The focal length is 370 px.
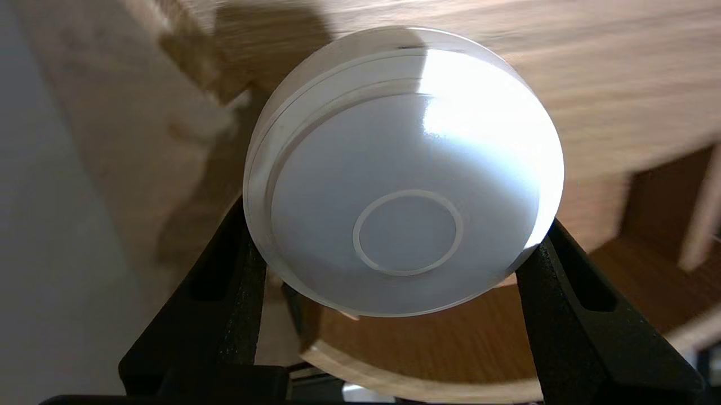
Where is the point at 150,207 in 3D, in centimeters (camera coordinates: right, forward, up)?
(-49.0, 85.1, -0.6)

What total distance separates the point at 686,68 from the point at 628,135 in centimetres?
3.5

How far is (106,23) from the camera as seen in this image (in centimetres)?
67.8

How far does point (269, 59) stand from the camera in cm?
16.7

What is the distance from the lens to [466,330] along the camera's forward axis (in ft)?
1.039

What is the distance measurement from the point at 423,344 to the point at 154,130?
2.398ft

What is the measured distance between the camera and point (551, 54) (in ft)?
0.547

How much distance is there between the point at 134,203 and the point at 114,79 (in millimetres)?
277

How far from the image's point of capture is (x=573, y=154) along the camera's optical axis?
0.187 meters

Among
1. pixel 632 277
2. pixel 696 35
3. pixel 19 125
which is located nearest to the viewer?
pixel 696 35

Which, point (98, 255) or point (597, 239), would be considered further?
point (98, 255)

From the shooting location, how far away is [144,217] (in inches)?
34.00

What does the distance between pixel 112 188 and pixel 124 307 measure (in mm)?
281

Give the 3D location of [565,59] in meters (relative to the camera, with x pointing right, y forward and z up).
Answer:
(0.094, 0.167, 0.067)

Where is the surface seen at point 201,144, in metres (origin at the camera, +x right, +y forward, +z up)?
(-0.343, 0.790, 0.131)

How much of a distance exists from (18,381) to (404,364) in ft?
2.194

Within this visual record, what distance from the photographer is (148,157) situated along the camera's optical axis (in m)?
0.797

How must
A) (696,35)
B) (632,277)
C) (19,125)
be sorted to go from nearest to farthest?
(696,35), (632,277), (19,125)

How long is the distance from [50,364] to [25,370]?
0.048 meters

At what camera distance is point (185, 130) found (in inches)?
30.50

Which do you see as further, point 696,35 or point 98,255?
point 98,255

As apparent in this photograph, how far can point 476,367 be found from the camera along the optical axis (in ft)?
0.943

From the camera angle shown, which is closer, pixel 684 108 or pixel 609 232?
pixel 684 108
